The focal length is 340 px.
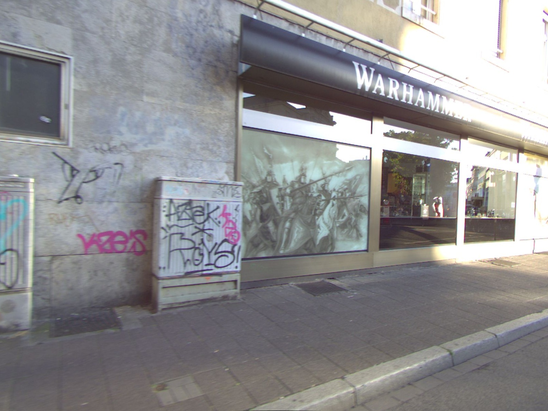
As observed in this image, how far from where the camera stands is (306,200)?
5827mm

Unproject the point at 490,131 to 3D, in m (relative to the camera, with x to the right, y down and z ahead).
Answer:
(5.22, -1.72, 8.01)

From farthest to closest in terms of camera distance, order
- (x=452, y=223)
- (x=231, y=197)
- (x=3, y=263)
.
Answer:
(x=452, y=223) > (x=231, y=197) > (x=3, y=263)

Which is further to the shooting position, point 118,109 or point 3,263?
point 118,109

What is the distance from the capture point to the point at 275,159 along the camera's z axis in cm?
541

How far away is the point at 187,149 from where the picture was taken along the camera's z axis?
4631 mm

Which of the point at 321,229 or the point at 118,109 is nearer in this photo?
the point at 118,109

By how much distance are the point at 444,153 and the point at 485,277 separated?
285cm

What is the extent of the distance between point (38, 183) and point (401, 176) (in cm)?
1481

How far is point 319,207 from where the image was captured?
5951 millimetres

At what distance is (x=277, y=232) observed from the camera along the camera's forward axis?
5.52 metres

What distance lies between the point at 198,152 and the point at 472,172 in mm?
16357

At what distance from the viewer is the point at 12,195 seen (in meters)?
3.37

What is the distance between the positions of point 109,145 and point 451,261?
25.1ft

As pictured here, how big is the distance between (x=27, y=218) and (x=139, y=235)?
1.17 m

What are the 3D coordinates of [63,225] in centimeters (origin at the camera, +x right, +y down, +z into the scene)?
(-240, 22, 389)

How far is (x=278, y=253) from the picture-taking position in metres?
5.40

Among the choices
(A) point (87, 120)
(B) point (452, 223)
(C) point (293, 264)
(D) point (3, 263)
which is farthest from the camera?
(B) point (452, 223)

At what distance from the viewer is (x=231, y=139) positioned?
4934 millimetres

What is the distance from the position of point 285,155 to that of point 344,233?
1.89 metres

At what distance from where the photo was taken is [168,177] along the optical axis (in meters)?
4.20

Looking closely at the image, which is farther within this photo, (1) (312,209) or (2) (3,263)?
(1) (312,209)

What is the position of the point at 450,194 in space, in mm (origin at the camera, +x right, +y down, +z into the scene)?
(4403, -272, 8297)
